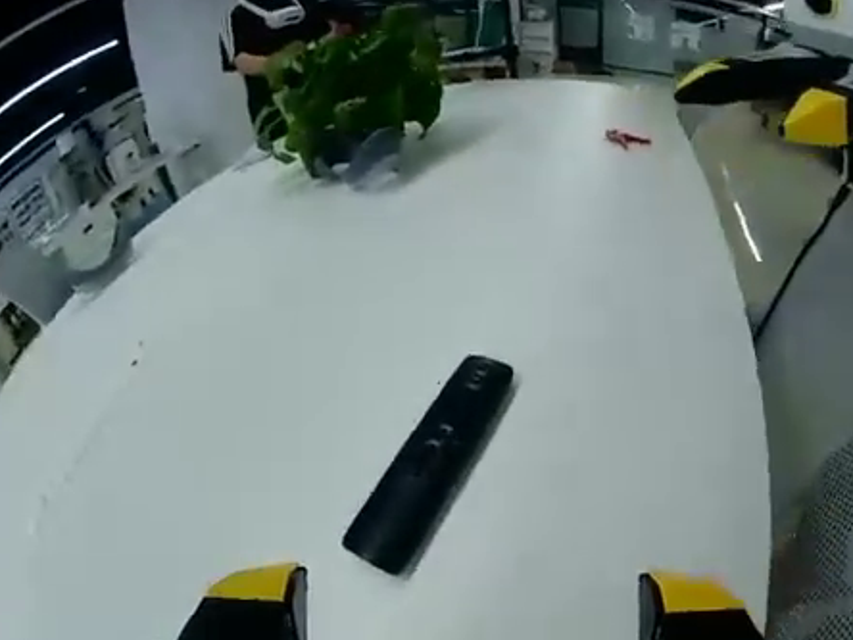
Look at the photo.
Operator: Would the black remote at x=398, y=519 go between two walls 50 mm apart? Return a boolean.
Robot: True
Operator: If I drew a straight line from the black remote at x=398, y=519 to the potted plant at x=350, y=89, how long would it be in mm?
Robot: ~576 mm
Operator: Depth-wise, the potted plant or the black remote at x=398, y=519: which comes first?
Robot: The black remote
